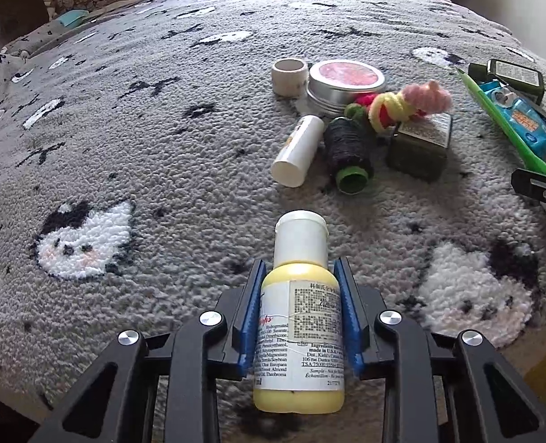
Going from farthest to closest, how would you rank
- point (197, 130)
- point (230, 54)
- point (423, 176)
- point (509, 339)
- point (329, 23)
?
point (329, 23) > point (230, 54) > point (197, 130) > point (423, 176) > point (509, 339)

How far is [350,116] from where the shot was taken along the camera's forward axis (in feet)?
0.590

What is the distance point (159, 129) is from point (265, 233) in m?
0.140

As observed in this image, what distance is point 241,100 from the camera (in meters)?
0.227

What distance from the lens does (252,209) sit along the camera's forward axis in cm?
15.9

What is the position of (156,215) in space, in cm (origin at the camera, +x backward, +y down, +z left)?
(-16.1, -0.3, 7.3)

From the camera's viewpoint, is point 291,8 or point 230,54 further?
point 291,8

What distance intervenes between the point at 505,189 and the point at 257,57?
0.961 ft

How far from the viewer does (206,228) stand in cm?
15.4

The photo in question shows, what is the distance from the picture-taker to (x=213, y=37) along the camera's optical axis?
13.82 inches

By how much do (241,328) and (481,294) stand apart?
12.5 centimetres

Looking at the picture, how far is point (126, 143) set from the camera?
0.680 ft

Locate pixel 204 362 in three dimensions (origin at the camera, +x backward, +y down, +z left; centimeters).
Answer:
(-6.5, 3.7, 1.9)

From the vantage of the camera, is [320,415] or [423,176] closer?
[320,415]

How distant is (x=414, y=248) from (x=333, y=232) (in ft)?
0.149

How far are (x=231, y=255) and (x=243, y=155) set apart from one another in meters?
0.074

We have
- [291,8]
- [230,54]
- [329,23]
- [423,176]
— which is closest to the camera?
[423,176]

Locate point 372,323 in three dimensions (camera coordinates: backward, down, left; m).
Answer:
(-0.078, 0.033, -0.030)

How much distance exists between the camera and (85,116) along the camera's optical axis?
0.257 metres

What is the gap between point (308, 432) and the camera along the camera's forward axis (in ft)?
0.340

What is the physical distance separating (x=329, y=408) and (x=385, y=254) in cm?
8.6

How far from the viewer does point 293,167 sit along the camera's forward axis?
15.2 cm

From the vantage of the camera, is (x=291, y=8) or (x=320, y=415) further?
(x=291, y=8)
